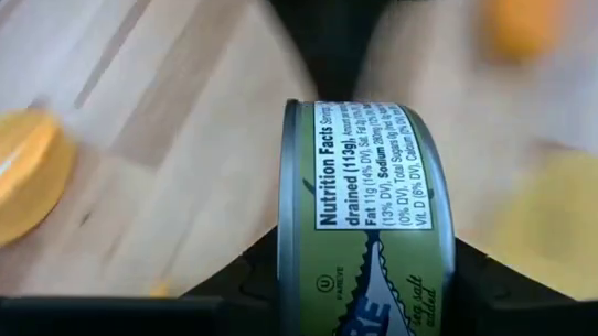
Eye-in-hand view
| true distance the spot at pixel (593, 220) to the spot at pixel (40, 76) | 45.4 centimeters |
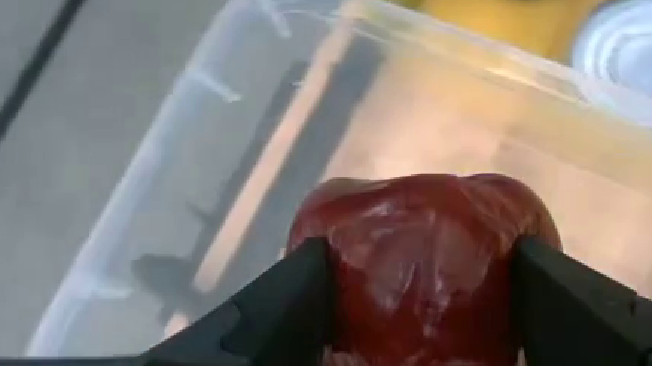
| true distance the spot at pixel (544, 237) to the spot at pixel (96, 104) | 167.0 centimeters |
